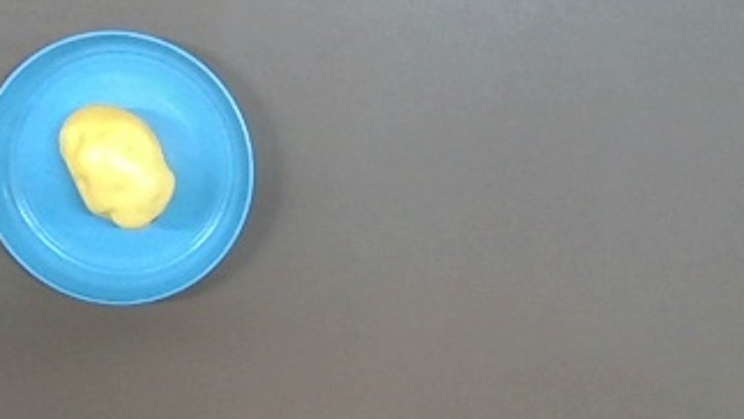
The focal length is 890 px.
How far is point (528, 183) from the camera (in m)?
0.666
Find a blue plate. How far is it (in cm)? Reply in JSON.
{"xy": [86, 256], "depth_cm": 66.3}
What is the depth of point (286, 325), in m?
0.687
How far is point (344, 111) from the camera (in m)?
0.656
